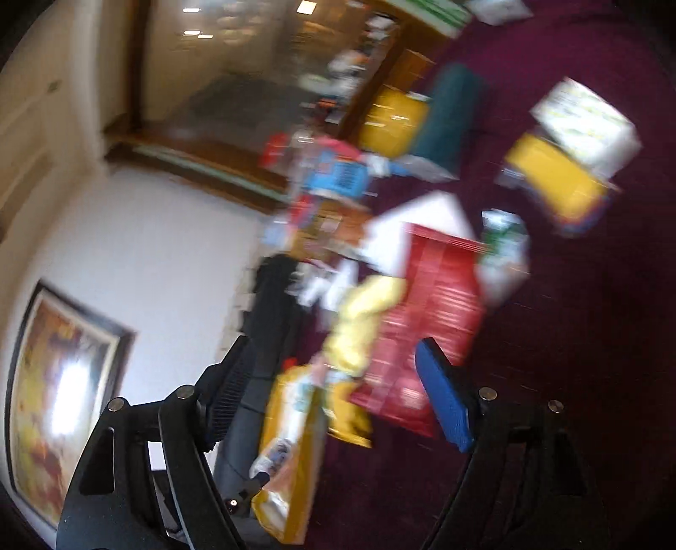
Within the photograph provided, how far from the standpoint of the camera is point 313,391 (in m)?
0.333

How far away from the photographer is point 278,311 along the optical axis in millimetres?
1442

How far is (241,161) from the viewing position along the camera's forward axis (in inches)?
58.07

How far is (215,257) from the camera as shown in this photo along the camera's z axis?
5.462 ft

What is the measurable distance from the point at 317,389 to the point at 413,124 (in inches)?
14.43

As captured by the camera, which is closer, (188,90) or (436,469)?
(436,469)

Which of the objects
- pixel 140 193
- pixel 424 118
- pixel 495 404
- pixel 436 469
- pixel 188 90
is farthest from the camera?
pixel 140 193

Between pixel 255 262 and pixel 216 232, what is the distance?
36.8 centimetres

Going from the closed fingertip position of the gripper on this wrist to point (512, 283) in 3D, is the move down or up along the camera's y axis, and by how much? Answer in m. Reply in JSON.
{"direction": "up", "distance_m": 0.032}

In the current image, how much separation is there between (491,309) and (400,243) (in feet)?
0.287

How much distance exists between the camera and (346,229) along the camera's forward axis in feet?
1.251

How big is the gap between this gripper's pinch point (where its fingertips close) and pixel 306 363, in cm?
40.1

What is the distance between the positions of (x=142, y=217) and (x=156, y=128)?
664 mm

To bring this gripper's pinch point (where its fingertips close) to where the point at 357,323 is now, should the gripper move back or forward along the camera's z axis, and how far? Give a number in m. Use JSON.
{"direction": "forward", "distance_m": 0.070}

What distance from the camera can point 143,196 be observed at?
1.565 m

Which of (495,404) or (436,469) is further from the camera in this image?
(436,469)

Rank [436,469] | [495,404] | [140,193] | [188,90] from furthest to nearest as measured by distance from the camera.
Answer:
[140,193] > [188,90] > [436,469] > [495,404]

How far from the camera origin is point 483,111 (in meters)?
0.225

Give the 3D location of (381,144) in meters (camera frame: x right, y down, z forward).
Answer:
(0.062, -0.172, 0.305)

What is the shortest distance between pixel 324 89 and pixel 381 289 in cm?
130.0

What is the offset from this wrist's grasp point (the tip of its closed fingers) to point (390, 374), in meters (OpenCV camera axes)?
(0.039, 0.034, 0.047)

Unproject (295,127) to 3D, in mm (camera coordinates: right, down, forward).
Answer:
(-228, -857, 1323)

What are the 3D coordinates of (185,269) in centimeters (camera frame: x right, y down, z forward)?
(-99.1, -4.8, 153.6)

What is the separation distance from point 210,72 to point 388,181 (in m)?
1.336

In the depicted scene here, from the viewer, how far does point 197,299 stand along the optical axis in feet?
4.903

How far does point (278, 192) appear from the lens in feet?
5.070
